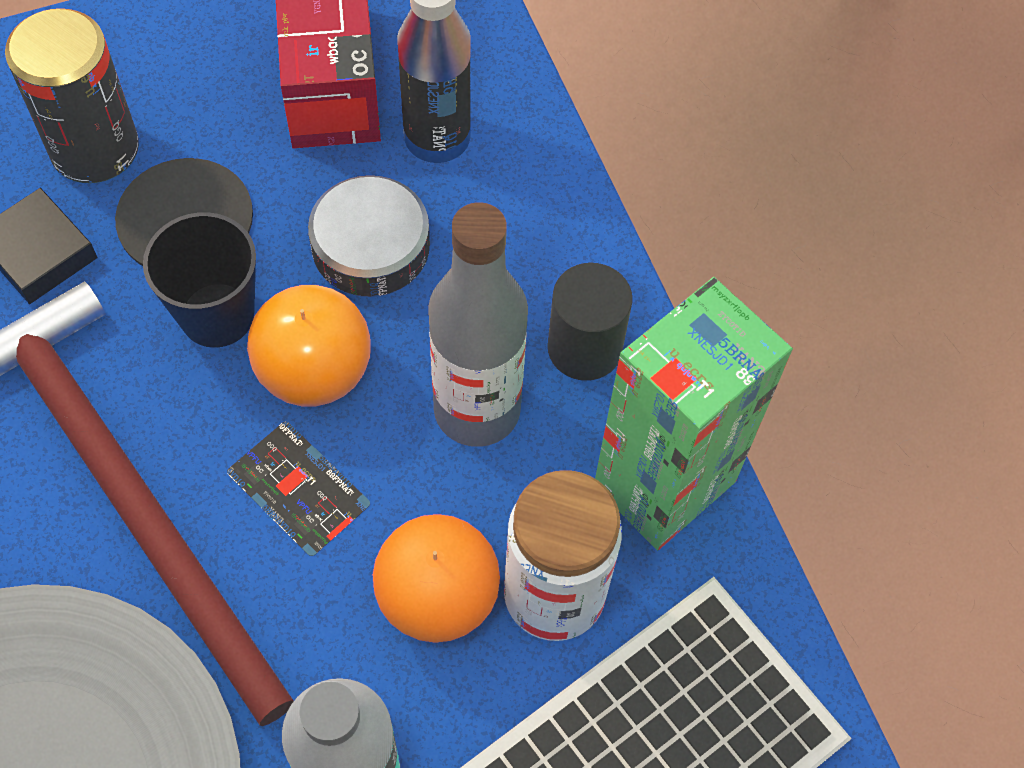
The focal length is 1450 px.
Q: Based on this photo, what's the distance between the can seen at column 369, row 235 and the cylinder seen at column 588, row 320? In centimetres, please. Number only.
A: 17.6
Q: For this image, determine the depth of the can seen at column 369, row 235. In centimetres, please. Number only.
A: 101.7
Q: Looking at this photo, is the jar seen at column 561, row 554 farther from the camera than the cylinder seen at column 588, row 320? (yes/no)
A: no
